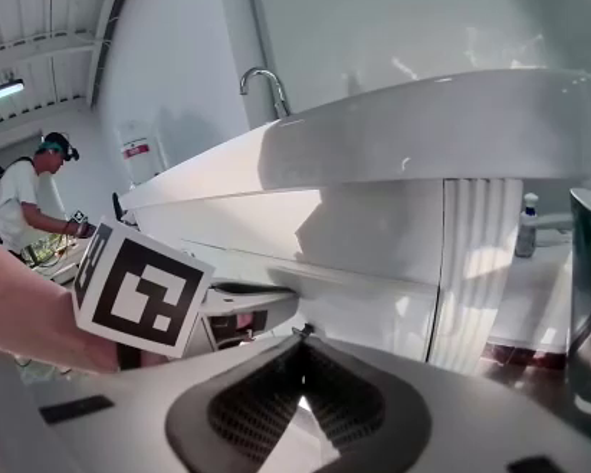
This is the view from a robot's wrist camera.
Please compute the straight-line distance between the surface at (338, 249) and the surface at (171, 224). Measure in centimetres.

42.2 centimetres

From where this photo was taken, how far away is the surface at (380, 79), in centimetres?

56.7 centimetres

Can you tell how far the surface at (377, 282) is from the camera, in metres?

0.191 metres

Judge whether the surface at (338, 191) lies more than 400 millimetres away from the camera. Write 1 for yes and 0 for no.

0

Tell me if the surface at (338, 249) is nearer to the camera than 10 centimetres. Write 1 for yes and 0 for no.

0

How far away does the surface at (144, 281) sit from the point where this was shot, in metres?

0.118 metres

